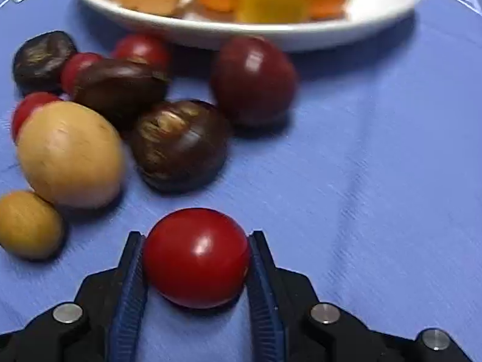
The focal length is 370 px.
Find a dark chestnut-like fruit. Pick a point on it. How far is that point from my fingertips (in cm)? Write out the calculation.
Where the fingertips would meet: at (197, 254), depth ≈ 12.9 cm
Dark chestnut-like fruit: at (181, 144), depth ≈ 14.0 cm
Ahead = object depth - fingertip depth = 14.0 - 12.9 = 1.1 cm
Right of the fingertips ≈ -0.6 cm
Down from the fingertips ≈ -3.9 cm
Straight-line distance = sqrt(ahead^2 + right^2 + down^2) = sqrt(1.1^2 + (-0.6)^2 + (-3.9)^2) = 4.1 cm
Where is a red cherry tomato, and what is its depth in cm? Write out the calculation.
Position in the image: (196, 257)
Edges: (142, 259), (249, 259)
Span in the image = 249 - 142 = 107 px
Physical span ≈ 3.2 cm
Distance = focal length * physical span / span in the image = 370 * 3.2 / 107 = 11.1 cm
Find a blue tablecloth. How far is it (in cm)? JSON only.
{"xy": [475, 177], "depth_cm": 13.7}
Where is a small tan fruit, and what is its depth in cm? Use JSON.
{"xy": [27, 225], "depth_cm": 12.2}
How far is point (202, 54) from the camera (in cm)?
20.6
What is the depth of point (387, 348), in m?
0.07
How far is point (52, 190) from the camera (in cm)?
12.2
